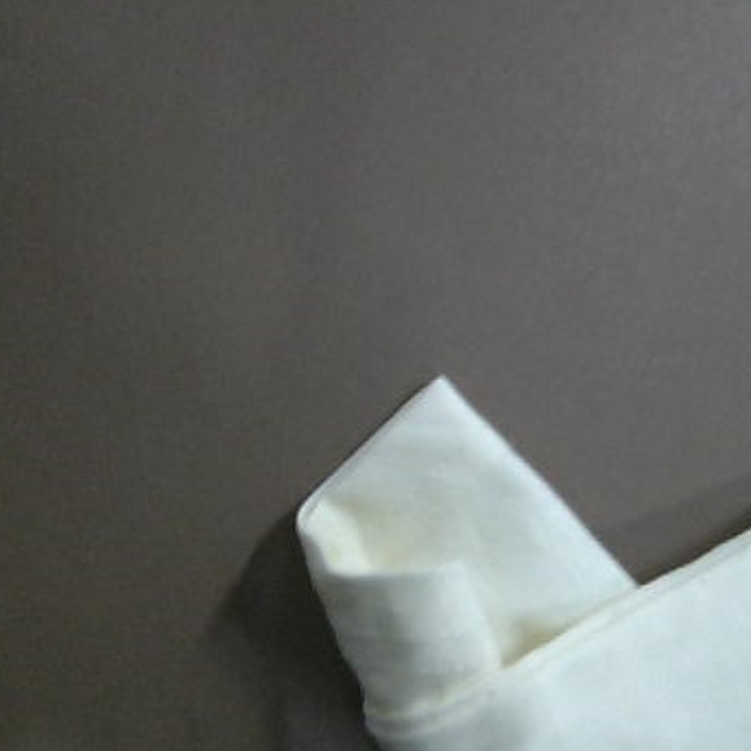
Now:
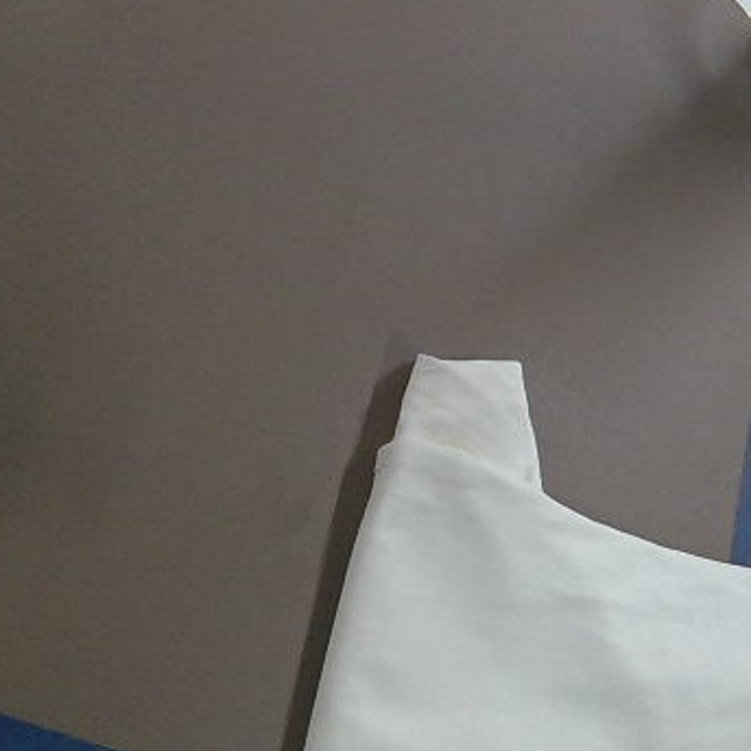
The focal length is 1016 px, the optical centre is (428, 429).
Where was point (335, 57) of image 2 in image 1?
out of view
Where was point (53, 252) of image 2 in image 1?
out of view
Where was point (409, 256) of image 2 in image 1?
out of view
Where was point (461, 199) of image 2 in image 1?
out of view
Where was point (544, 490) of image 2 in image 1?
out of view
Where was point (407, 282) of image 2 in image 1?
out of view
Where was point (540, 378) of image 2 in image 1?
out of view
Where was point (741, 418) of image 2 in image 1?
out of view
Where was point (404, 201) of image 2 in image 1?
out of view
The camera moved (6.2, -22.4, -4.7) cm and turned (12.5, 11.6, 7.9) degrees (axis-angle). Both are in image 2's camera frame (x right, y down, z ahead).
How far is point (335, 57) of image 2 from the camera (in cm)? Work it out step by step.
In image 1: out of view, so can't triangulate
Depth ≈ 37.6 cm
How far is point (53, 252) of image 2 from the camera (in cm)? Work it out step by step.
In image 1: out of view, so can't triangulate
Depth ≈ 31.0 cm
